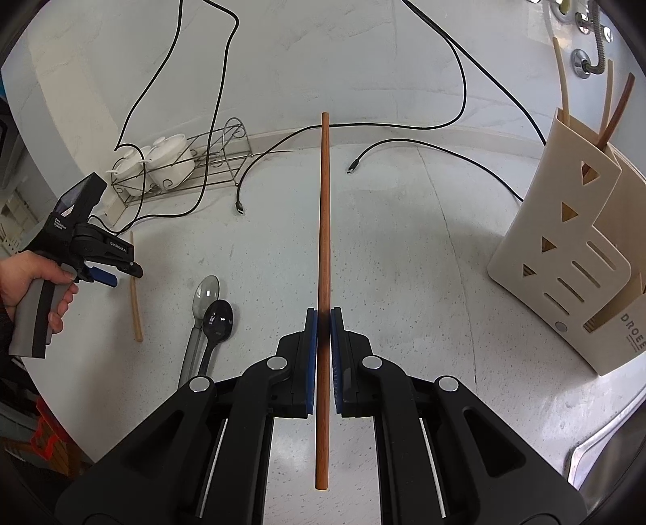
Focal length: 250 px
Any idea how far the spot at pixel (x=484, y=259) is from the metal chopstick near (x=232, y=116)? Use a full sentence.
I don't see any metal chopstick in this image.
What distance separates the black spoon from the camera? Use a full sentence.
From the lens, the black spoon is about 21.4 cm away.
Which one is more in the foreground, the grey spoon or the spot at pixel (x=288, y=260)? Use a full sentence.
Looking at the grey spoon and the spot at pixel (x=288, y=260), what sits nearer the lens is the grey spoon.
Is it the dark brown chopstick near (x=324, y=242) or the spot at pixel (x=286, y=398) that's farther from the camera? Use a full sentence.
Of the two, the dark brown chopstick near (x=324, y=242) and the spot at pixel (x=286, y=398), the farther is the dark brown chopstick near (x=324, y=242).
